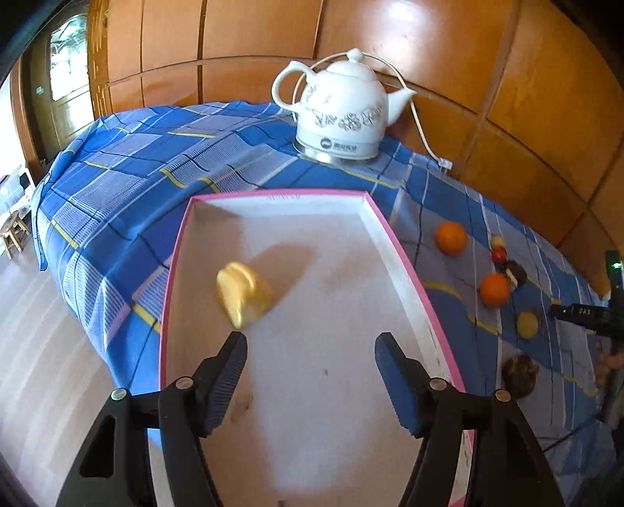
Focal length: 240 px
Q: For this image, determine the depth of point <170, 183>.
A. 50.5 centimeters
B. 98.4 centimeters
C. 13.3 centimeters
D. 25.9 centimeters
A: D
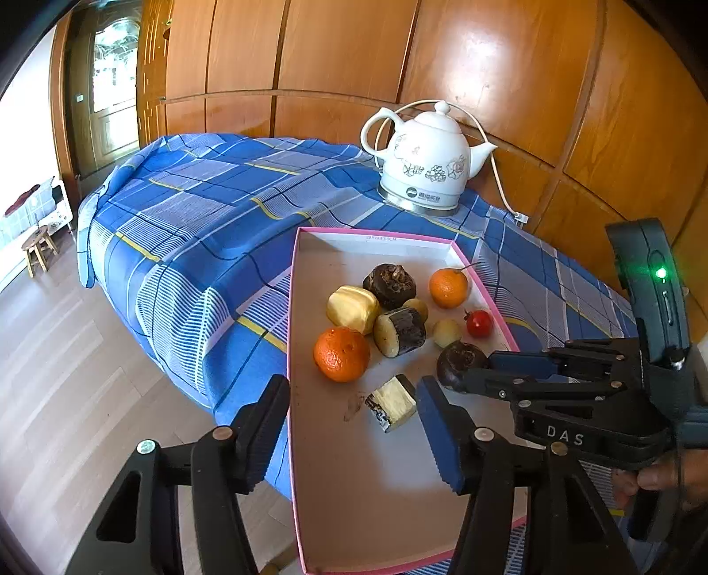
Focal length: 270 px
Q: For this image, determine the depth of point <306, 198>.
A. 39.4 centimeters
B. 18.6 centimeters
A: A
